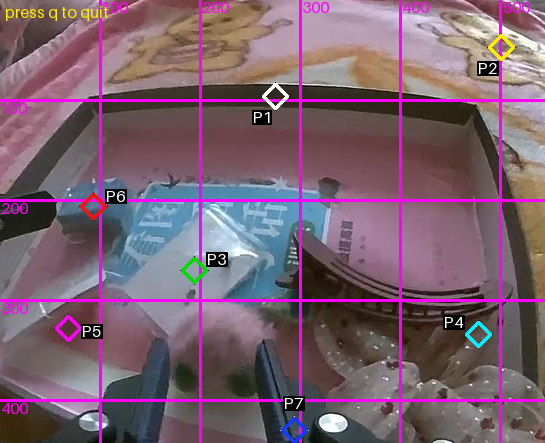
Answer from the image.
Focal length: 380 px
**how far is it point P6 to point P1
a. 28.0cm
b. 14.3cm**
b

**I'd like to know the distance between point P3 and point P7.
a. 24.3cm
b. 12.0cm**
b

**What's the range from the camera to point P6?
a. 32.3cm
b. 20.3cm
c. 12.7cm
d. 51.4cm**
b

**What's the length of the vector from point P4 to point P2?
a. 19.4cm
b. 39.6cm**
b

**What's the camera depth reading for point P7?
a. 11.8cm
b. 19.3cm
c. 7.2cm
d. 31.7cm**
c

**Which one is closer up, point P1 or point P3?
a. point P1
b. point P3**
b

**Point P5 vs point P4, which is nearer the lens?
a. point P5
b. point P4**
b

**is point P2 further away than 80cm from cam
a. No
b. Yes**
a

